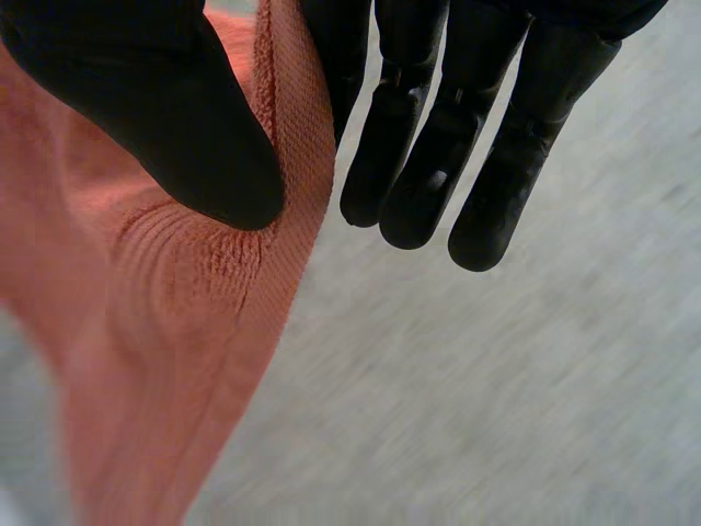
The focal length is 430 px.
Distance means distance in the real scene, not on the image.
Any idea how far pixel (397, 510) is from pixel (278, 453)?
Answer: about 14.0 cm
If I'm looking through this camera, how far away is pixel (272, 488)?
Answer: about 45.9 cm
between pixel (308, 502) and pixel (676, 64) which is further from camera
Answer: pixel (676, 64)
What's the z-distance of pixel (278, 453) from the camera?
Answer: about 47.1 cm
Quick check: how far is pixel (272, 488) from pixel (452, 328)?
Answer: about 27.1 cm
distance from camera to pixel (397, 510)?
Answer: about 45.6 cm
